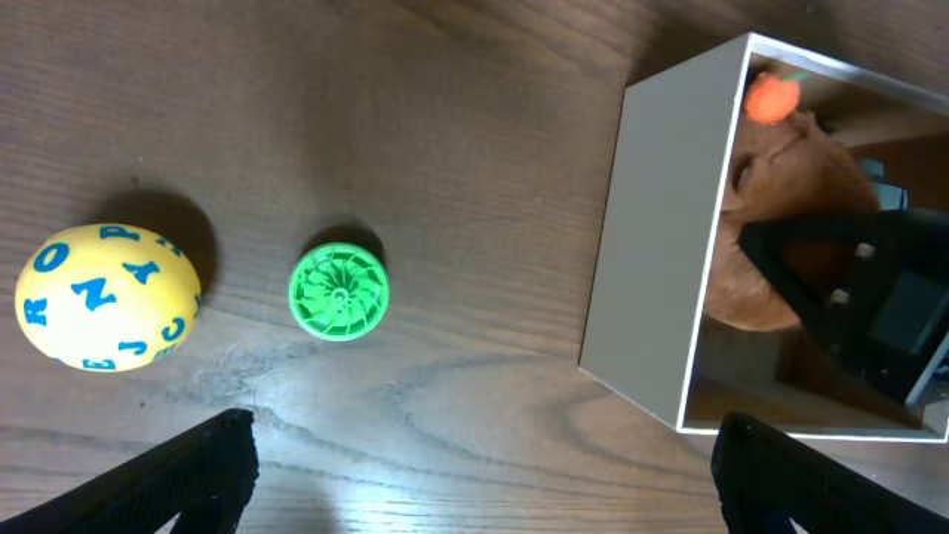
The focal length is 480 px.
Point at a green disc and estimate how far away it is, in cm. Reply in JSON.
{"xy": [337, 291], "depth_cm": 24.9}
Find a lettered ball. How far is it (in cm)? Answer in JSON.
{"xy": [107, 284], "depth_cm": 18.9}
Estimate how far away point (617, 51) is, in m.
0.309
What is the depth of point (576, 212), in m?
0.311
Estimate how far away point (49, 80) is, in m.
0.229
